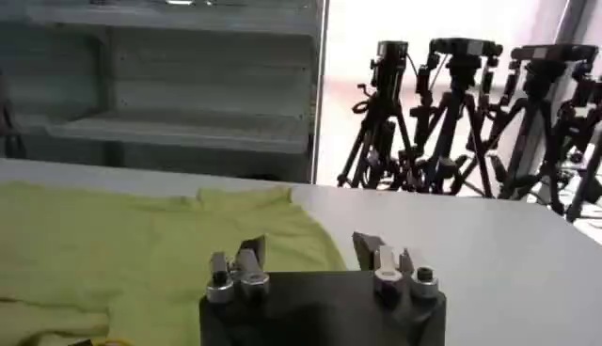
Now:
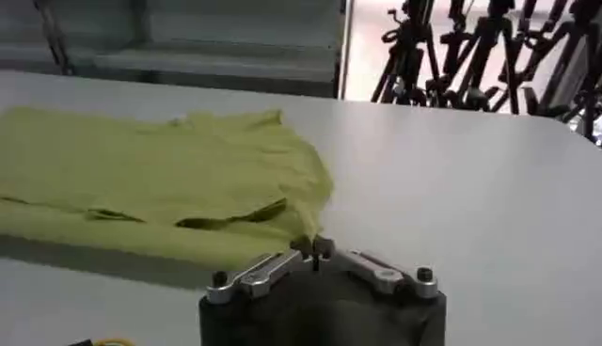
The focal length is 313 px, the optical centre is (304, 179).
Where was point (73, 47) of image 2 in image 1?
[23, 114]
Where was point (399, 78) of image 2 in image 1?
[372, 148]
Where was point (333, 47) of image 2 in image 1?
[304, 117]
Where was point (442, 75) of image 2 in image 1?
[413, 146]
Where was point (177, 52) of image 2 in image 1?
[142, 121]
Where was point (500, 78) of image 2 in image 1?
[468, 147]
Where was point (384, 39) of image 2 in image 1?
[354, 110]
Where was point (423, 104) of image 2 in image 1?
[397, 175]
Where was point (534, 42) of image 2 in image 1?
[494, 114]
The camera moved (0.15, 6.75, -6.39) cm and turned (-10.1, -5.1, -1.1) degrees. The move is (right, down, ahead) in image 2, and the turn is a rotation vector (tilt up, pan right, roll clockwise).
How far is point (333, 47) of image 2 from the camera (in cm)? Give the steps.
Same point in image 1: (304, 117)
Lens distortion: small
With the camera's turn undone = (304, 117) rotated by (10.1, 5.1, 1.1) degrees = (335, 57)
Parallax in y = 57 - 47 = 10 px
Pixels from centre = 57 - 179 = -122 px
Depth = (focal length * move down - pixels from centre * move ahead) / parallax = (313 * 6.75 - (-122) * (-6.39)) / 10 = (2112.75 - 779.58) / 10 = 1333.17 / 10 = 133.3 cm
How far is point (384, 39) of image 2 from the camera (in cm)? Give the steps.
Same point in image 1: (354, 110)
Lens distortion: small
With the camera's turn undone = (354, 110) rotated by (10.1, 5.1, 1.1) degrees = (389, 48)
Parallax in y = 48 - 39 = 9 px, too small to triangulate
Estimated depth ~ 126.0 cm
